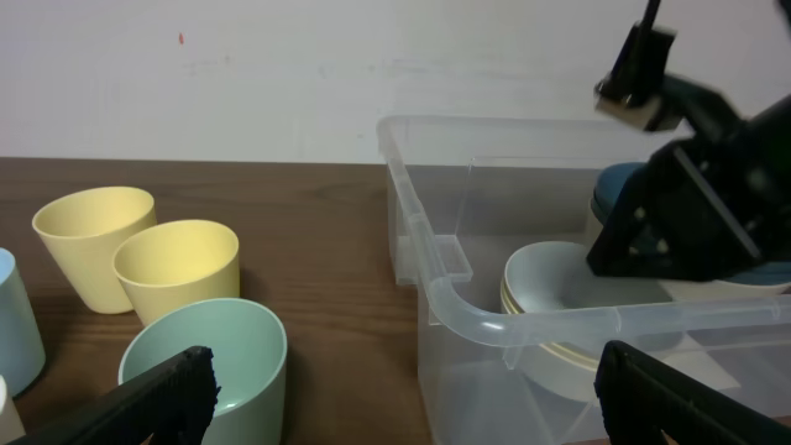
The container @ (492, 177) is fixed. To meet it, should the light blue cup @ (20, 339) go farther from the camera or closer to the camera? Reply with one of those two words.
farther

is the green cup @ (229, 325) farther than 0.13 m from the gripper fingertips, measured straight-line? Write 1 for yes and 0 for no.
1

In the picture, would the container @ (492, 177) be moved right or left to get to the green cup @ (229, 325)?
left

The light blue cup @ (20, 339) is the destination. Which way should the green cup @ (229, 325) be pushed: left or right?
left

